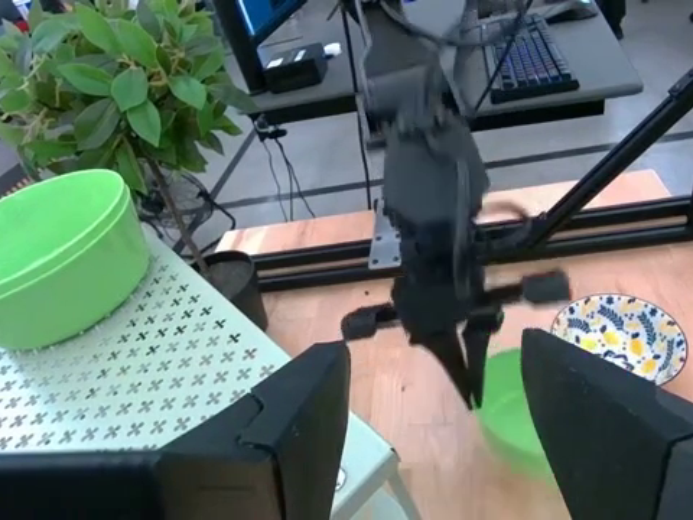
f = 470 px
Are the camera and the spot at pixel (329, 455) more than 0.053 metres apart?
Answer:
Yes
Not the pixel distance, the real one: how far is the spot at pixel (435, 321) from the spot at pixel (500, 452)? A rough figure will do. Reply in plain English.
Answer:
Around 0.21 metres, point to point.
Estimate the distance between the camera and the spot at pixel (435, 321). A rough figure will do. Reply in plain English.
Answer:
Roughly 0.31 metres from the viewpoint.
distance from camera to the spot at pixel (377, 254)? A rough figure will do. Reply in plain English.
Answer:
I'd say 0.70 metres.
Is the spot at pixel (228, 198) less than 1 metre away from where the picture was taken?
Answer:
No
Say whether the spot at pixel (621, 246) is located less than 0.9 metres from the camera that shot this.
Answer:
Yes
